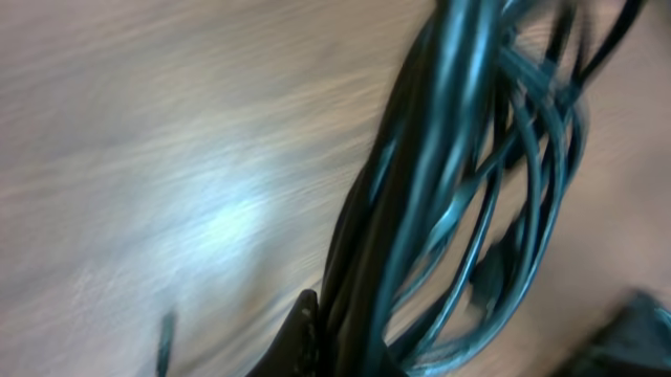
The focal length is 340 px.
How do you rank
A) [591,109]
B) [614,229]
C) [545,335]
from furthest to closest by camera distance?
[591,109] → [614,229] → [545,335]

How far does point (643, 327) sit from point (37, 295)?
1.847 feet

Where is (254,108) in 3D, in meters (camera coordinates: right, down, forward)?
(-0.077, -0.076, 0.319)

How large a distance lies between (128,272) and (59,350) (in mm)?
61

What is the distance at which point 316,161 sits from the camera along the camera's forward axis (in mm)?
325

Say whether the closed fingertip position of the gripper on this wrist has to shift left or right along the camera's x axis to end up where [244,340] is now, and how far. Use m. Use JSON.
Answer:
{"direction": "left", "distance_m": 0.070}

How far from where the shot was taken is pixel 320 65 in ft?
1.168

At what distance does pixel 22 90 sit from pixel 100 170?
0.280 ft

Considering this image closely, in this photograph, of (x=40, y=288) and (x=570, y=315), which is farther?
(x=570, y=315)

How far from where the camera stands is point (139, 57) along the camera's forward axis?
29.8 cm

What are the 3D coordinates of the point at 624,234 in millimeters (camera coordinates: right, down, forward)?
(374, 58, 438)

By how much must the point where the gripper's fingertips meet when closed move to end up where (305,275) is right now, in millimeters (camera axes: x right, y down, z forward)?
(-26, 41, 198)

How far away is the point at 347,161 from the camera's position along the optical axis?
335 mm

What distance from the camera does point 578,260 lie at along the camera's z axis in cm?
39.9

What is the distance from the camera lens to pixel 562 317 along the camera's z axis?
368mm

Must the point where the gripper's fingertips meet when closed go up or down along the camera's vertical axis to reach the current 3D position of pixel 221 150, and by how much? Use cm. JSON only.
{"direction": "up", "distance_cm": 6.8}

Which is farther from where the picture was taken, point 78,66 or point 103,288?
point 78,66

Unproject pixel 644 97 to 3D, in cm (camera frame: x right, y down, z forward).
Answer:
(49.0, -14.5, 53.7)

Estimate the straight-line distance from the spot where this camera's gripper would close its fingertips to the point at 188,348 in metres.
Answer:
0.207

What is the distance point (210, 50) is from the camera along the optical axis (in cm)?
32.1

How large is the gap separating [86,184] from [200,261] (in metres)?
0.104

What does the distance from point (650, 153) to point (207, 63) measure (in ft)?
2.038

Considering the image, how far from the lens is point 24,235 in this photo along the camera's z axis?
9.35 inches

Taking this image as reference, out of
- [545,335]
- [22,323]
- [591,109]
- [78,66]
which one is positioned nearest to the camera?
[22,323]

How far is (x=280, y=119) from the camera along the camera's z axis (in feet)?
1.064

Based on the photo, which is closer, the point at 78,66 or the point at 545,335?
the point at 78,66

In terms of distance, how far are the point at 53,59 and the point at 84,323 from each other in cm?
21.1
